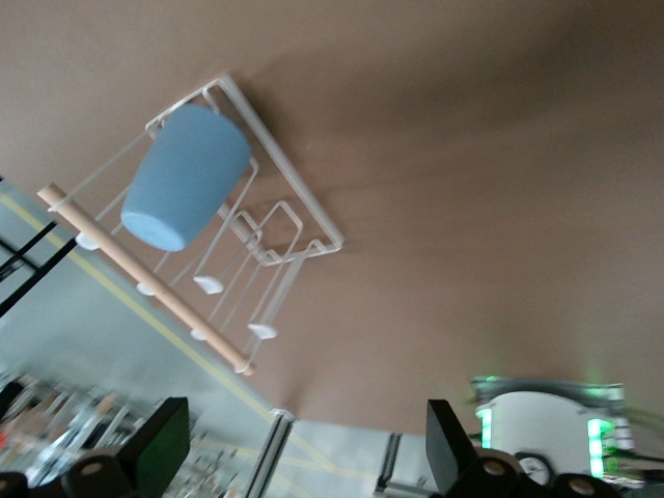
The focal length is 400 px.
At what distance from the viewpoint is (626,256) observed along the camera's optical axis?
374 mm

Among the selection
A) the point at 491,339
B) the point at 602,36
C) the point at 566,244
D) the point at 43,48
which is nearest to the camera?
the point at 602,36

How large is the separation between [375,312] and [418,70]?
13.99 inches

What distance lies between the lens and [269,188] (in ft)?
1.521

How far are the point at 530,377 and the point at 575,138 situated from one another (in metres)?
0.386

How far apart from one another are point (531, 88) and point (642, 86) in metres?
0.069

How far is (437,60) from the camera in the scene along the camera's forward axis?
0.995ft

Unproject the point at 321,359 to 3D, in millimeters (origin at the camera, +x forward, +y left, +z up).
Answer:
(756, 27, -199)

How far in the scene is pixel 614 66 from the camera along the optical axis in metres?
0.269

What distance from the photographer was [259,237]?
537 mm

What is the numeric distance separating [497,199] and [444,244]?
8.2cm

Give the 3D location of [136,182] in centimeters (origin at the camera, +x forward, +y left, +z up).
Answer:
(31.1, 15.5, 5.6)

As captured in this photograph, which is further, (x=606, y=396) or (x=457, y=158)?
(x=606, y=396)

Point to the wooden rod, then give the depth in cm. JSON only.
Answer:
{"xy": [145, 280], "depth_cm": 34.8}

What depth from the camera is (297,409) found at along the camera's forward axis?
3.352 feet

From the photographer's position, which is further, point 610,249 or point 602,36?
point 610,249

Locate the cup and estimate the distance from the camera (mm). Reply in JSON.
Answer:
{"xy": [187, 176], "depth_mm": 311}

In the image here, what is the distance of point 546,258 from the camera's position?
0.408m

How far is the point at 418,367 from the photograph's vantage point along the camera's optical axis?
658mm
